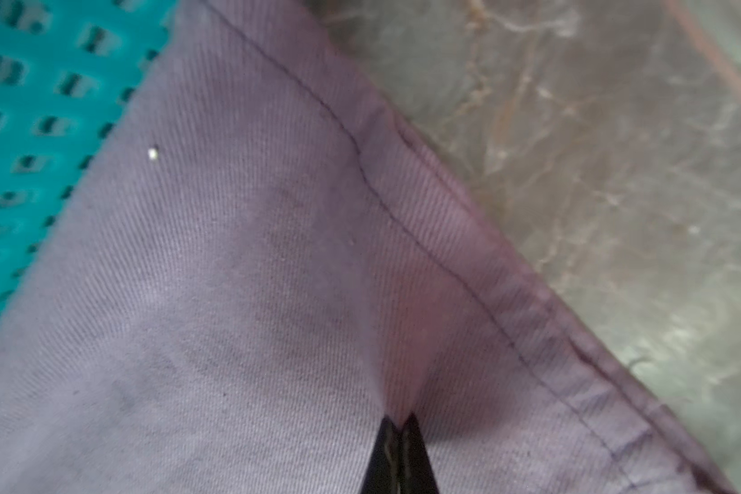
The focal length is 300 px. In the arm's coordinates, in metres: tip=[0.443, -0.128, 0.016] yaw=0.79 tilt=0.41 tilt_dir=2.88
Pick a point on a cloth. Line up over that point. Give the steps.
Cloth: at (248, 304)
Where the gripper would land: (395, 437)
Error right in the picture ~ -0.047 m
Error up in the picture ~ 0.038 m
Picture right, in the arm's axes = (cos(yaw), sin(yaw)) = (cos(0.79), sin(0.79)) = (0.704, 0.710)
Picture up, in the arm's axes = (-sin(yaw), cos(yaw)) = (-0.710, 0.704)
Move = error right * picture right + error up * picture up = -0.047 * (0.704, 0.710) + 0.038 * (-0.710, 0.704) = (-0.060, -0.007) m
New position = tip + move = (0.443, -0.128) + (-0.060, -0.007) = (0.383, -0.135) m
Distance to move = sqrt((-0.060)**2 + (-0.007)**2) = 0.060 m
Lined up before moving (within 0.02 m)? 0.060 >= 0.02, so no
